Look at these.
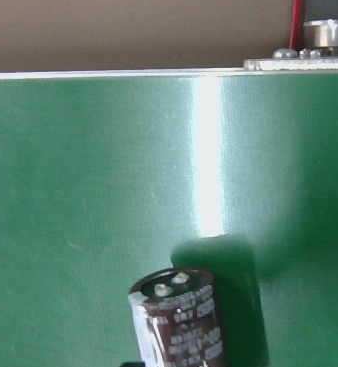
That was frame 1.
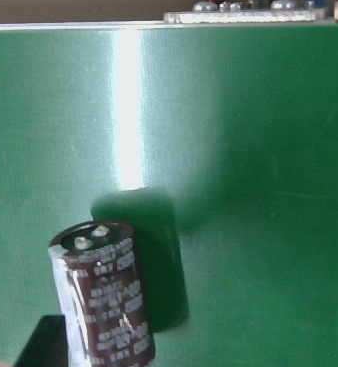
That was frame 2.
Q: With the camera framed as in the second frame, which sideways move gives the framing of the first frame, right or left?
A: Left.
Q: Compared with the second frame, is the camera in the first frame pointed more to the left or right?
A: Left.
